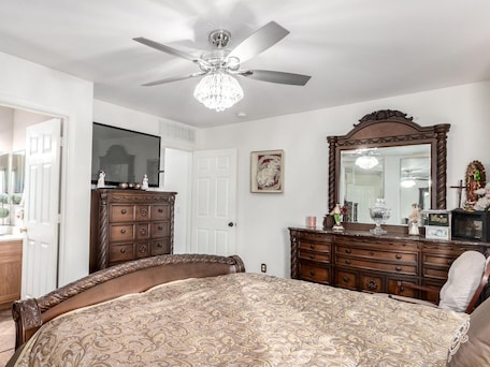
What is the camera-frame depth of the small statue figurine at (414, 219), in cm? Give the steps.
Opposite edges: (415, 203), (413, 235)
Actual size across the view ≈ 34.6 cm
Size in pixels = √((415 - 413)² + (235 - 203)²) = 32 px
Focal length ≈ 330 px
Depth = focal length × actual size / size in pixels = 330 × 34.6 / 32 = 356.8 cm
